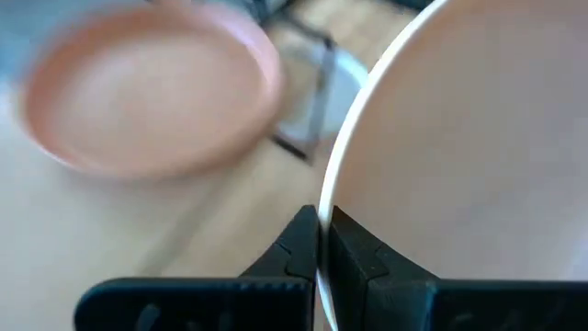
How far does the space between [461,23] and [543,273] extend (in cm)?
13.0

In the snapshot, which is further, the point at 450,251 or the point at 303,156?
the point at 303,156

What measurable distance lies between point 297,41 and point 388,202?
479 mm

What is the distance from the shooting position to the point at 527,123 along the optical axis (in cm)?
12.7

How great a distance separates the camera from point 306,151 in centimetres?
40.4

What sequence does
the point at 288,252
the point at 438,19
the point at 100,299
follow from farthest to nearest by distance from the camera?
the point at 438,19 > the point at 288,252 > the point at 100,299

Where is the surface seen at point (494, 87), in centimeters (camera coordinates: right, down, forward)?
(8.0, -3.2, 11.9)

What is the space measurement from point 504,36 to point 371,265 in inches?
4.19

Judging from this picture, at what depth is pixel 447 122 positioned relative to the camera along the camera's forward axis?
118 mm

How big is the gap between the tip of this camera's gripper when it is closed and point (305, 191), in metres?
0.263

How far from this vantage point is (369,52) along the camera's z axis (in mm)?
530

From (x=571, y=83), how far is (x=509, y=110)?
29 mm

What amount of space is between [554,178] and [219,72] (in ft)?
0.795

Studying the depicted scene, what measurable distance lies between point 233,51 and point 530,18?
0.743 ft

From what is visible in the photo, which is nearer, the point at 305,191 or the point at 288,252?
the point at 288,252

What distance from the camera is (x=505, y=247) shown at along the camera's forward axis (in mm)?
141

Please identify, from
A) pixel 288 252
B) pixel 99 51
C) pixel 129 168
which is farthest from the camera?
pixel 99 51

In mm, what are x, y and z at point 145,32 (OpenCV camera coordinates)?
(-135, -121, 264)

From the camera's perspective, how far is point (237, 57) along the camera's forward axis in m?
0.272

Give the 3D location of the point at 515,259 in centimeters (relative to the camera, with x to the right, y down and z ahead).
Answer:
(10.7, 4.5, 14.3)

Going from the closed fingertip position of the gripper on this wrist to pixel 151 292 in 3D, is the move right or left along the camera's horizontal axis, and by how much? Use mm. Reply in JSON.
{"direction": "left", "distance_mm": 27}

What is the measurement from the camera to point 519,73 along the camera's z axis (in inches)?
4.66

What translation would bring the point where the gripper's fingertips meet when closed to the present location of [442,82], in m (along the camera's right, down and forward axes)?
(0.045, -0.052, 0.002)

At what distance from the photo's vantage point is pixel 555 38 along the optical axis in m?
0.116

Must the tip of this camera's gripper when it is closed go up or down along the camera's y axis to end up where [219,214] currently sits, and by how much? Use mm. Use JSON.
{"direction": "down", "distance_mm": 35}

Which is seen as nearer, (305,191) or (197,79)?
(197,79)

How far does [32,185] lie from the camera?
13.69 inches
